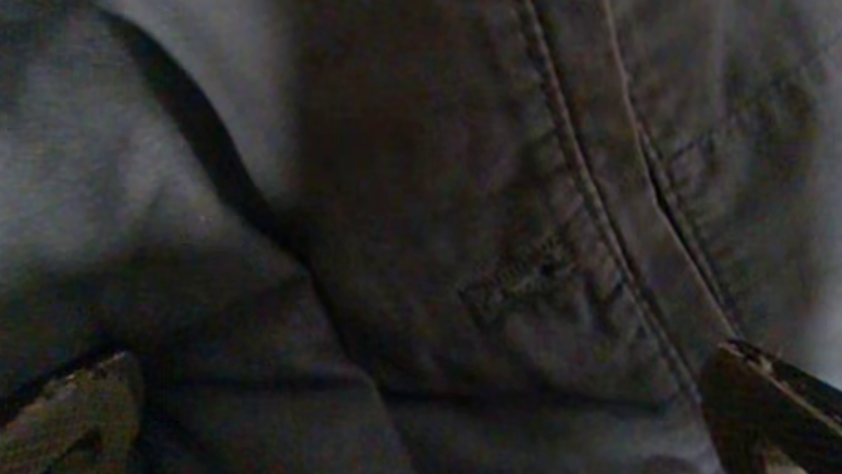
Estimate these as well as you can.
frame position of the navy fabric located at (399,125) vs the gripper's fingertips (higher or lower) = higher
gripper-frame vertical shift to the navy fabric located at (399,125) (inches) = up 1
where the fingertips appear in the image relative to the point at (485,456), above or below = above
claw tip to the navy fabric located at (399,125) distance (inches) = 2
